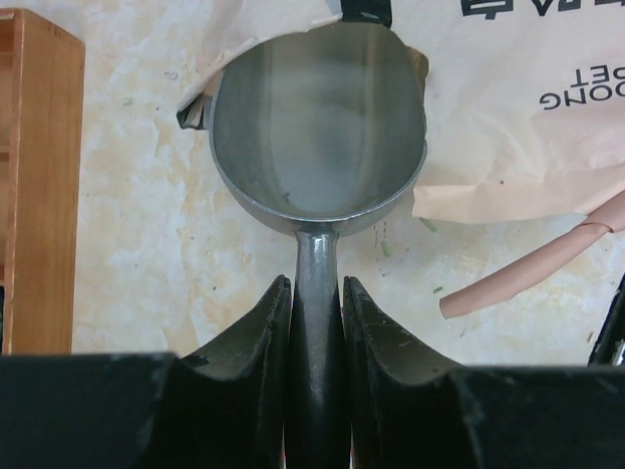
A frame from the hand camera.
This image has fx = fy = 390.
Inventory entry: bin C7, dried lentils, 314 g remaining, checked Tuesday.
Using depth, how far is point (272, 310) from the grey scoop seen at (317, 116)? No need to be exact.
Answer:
4 in
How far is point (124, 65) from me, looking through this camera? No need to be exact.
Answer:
11 in
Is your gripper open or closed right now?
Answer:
It is closed around a grey handle.
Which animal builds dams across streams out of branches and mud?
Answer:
The beaver
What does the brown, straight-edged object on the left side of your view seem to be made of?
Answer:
It seems to be made of wood.
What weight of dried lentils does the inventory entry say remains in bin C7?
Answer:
The entry says 314 g of dried lentils remain.
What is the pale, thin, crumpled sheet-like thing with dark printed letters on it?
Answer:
A printed bag or wrapper
